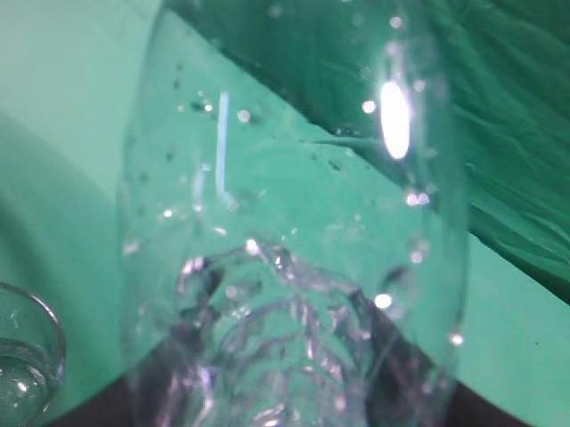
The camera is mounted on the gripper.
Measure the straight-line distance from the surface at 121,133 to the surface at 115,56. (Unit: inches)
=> The distance is about 5.2 in.
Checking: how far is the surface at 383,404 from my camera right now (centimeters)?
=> Approximately 8.5 cm.
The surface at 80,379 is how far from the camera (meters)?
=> Roughly 0.272 m.
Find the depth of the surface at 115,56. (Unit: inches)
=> I'd say 19.7 in.
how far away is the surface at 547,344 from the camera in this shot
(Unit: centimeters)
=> The surface at 547,344 sits about 38.1 cm away.
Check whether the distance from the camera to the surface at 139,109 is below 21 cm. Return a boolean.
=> False
